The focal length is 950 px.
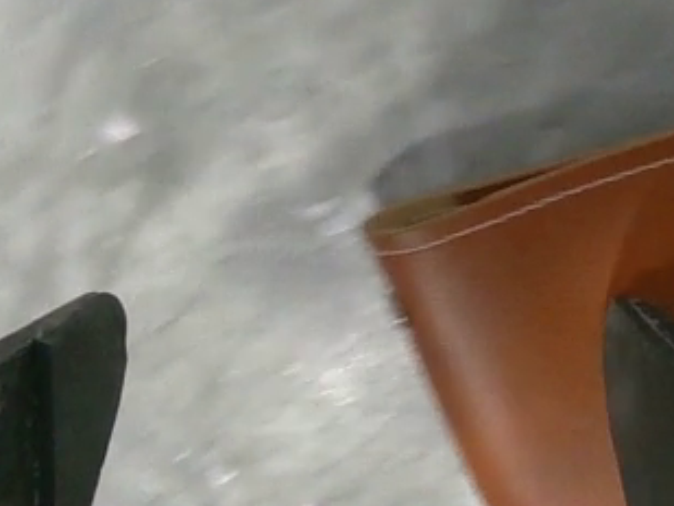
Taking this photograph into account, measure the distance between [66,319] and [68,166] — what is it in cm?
4.2

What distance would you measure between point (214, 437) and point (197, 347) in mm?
22

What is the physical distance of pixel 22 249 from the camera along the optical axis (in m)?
0.18

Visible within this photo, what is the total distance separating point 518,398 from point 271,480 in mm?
61

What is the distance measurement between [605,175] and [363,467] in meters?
0.08

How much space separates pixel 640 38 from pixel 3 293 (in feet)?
0.41

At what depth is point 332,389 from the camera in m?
0.18

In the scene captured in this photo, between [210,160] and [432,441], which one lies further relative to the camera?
[432,441]

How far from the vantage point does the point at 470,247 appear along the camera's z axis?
5.85 inches

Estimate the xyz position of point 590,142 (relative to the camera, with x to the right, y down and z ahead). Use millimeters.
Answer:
(40, -17, 146)

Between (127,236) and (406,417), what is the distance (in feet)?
0.20

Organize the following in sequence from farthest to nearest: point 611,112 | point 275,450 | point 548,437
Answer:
point 275,450 > point 548,437 > point 611,112

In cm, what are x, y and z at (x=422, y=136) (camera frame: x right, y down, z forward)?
(1.4, -1.9, 15.0)

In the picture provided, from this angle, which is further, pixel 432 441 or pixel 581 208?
pixel 432 441

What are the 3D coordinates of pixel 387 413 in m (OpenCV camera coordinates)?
(0.010, 0.030, 0.181)

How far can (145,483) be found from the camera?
0.20 meters

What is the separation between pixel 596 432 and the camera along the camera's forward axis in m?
0.16

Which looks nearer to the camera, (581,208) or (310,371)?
(581,208)

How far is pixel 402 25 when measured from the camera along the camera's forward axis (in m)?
0.14

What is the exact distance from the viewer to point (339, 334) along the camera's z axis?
0.571 ft

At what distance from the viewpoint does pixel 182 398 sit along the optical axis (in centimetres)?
18.9

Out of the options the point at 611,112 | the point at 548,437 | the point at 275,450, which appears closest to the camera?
the point at 611,112

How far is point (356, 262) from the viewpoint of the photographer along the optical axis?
165 mm
